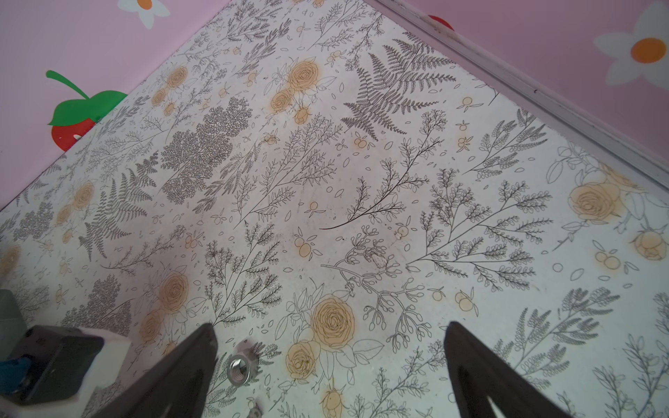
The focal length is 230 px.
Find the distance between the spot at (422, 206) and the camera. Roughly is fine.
8 in
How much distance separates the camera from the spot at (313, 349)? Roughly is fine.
8 in
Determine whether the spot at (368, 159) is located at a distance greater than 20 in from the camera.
Nope
